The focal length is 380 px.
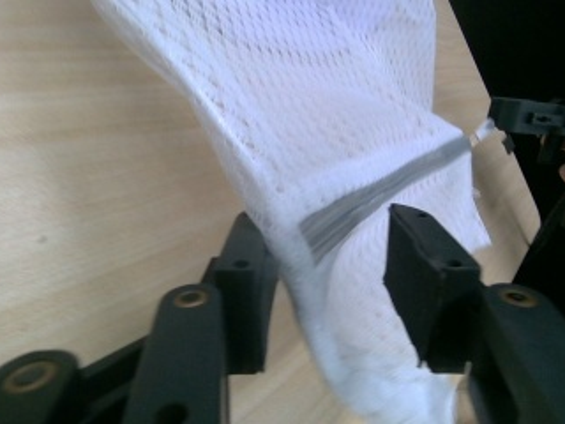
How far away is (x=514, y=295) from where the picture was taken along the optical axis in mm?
69

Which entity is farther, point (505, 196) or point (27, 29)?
point (505, 196)

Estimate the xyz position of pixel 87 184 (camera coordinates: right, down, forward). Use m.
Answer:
(-0.064, -0.009, 0.127)

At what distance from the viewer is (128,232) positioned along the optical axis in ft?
0.434

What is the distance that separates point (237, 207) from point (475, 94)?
17.03 inches

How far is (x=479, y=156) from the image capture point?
0.421 m

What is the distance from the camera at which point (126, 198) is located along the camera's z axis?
0.135 m

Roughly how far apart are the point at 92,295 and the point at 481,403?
108 mm

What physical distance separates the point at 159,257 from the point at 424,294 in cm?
9.4

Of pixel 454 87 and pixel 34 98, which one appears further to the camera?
pixel 454 87

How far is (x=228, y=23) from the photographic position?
0.170 metres

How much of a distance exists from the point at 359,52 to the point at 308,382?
0.632 ft

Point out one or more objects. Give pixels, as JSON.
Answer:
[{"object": "white mesh bag", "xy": [309, 106]}]

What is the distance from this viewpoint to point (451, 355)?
0.078 m

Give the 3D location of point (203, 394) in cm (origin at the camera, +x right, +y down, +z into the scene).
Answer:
(-1.0, 2.4, 4.9)

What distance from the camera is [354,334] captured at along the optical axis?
185 millimetres

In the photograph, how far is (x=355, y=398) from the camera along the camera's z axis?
0.593 ft

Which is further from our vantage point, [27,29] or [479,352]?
[27,29]
